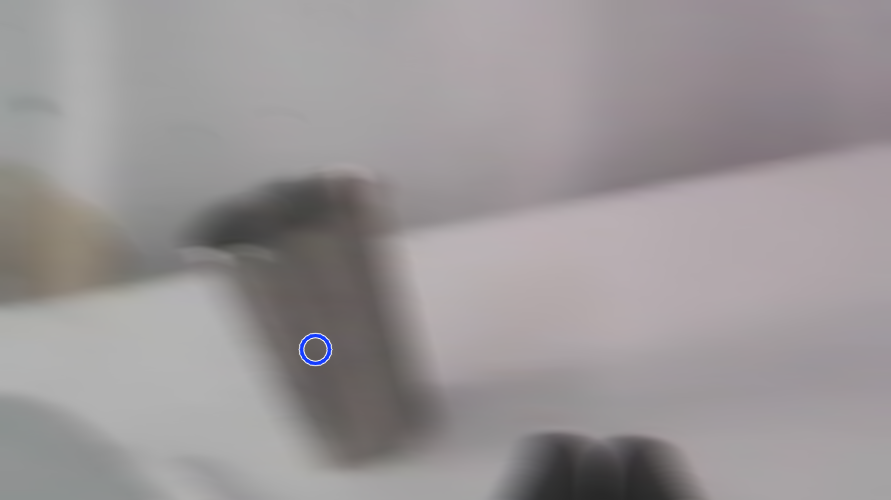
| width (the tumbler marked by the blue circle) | 7.3 centimeters. |
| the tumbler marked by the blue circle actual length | 15.6 centimeters. |
